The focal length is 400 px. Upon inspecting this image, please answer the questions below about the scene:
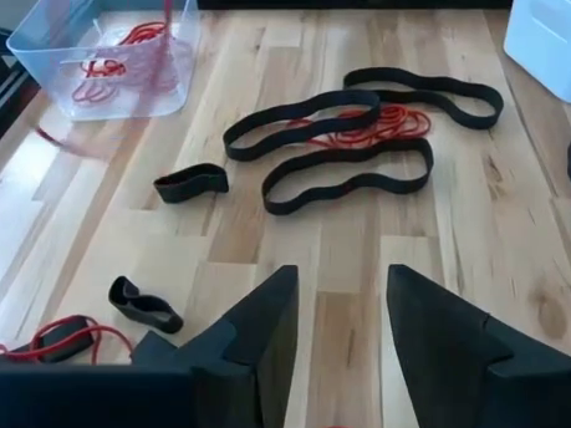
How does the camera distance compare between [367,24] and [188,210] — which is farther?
[367,24]

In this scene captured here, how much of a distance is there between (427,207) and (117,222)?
9.67 inches

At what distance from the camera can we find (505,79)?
0.40 meters

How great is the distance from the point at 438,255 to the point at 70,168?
32.2 cm

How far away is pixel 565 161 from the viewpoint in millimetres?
323

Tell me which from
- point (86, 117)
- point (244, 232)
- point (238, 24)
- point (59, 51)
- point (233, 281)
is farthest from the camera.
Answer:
point (238, 24)

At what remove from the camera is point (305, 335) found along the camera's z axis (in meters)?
0.26

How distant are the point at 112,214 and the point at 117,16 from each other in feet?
1.08

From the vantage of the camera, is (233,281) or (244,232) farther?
(244,232)

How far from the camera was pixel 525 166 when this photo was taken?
1.063 feet

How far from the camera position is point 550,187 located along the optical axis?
30.9 centimetres

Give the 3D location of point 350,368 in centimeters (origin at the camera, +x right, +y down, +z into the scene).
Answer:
(4.0, 9.4, 24.2)

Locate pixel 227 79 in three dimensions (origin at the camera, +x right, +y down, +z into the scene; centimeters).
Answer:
(-6.2, -14.5, 43.6)

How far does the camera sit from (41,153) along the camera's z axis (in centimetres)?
38.7

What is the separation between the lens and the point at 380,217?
12.12 inches

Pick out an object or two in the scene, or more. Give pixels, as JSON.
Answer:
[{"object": "clear basket", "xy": [111, 56]}]

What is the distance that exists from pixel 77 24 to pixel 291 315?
504mm

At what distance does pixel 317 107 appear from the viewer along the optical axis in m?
0.38
